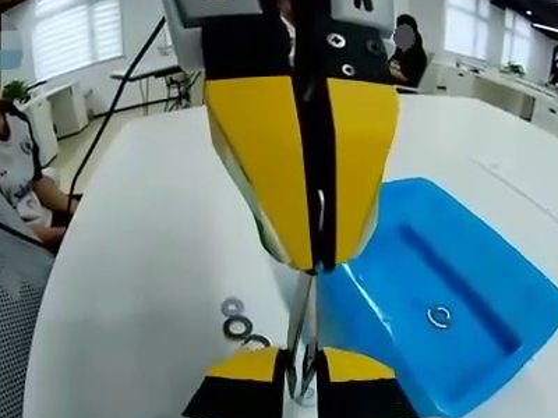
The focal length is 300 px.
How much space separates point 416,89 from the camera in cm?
200.1

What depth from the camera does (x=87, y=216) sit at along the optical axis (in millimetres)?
292

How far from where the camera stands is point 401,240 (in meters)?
0.241

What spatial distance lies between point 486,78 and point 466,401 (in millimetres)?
3166

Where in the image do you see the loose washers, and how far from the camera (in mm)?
(233, 323), 182 mm

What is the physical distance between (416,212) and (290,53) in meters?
0.212

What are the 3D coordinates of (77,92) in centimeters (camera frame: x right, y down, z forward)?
(-283.0, -161.1, 316.2)

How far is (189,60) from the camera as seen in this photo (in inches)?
2.81

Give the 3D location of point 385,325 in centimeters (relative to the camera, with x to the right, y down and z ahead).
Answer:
(4.8, 5.3, 12.1)

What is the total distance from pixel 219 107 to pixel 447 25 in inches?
211.64

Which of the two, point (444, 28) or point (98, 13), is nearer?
point (98, 13)

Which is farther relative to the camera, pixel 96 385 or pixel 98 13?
pixel 98 13

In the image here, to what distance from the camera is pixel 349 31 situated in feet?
0.240

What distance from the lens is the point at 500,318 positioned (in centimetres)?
15.5

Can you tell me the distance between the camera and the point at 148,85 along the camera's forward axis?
354.1 cm

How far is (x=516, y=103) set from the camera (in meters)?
2.434

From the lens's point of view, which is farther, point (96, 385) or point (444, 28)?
point (444, 28)

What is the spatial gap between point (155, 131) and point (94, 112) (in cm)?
430.8
